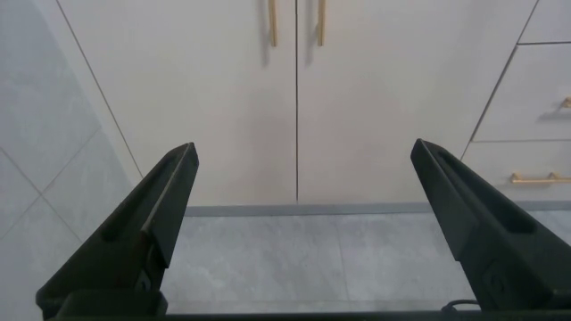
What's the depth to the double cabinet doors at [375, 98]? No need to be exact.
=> 61 cm.
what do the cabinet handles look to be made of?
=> brass or gold-toned metal
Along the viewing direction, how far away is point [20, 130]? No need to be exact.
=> 46 cm.
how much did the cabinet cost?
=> Can't tell the cabinet's price from a photo.
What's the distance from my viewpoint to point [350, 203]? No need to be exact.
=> 85 cm.
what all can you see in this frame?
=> White cabinet doors and drawers with gold-colored handles, grey tiles, a bit of black cable, and two black gripper fingers.
